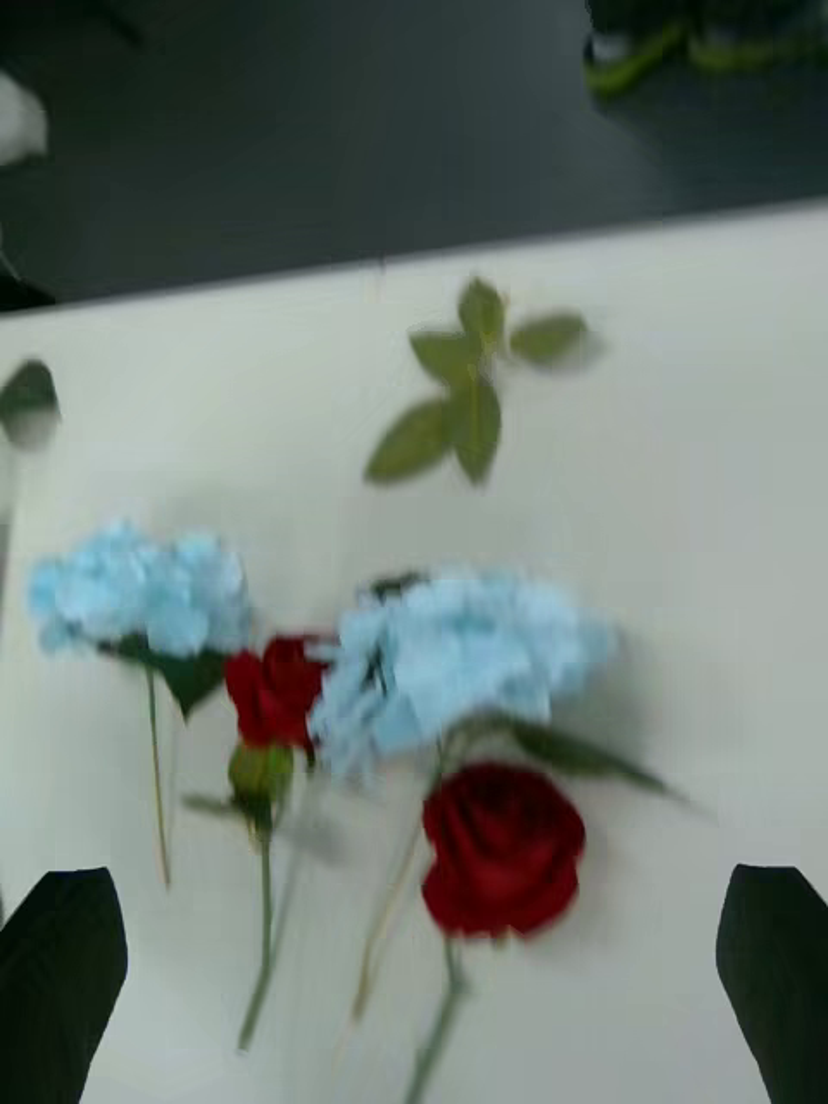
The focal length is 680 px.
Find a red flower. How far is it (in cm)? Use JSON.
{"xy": [504, 849], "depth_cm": 33.0}
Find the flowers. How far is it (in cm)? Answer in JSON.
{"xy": [468, 388], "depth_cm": 40.5}
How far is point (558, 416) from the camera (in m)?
0.38
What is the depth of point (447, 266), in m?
0.42
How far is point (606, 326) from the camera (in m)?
0.37
